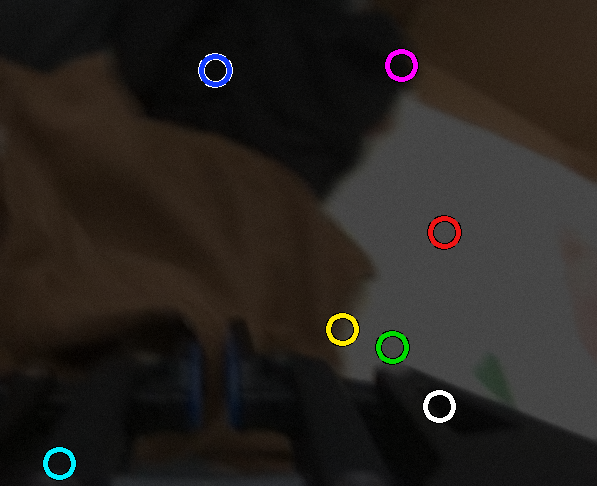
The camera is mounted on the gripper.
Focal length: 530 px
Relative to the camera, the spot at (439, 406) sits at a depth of 0.091 metres.
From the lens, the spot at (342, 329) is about 0.352 metres away.
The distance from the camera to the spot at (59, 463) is 0.060 metres.
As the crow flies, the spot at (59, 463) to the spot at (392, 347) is 0.319 metres.
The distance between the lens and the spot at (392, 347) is 0.361 metres.
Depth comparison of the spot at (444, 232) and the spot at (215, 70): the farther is the spot at (444, 232).
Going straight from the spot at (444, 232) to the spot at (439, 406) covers 0.368 metres.
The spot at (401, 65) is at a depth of 0.428 metres.
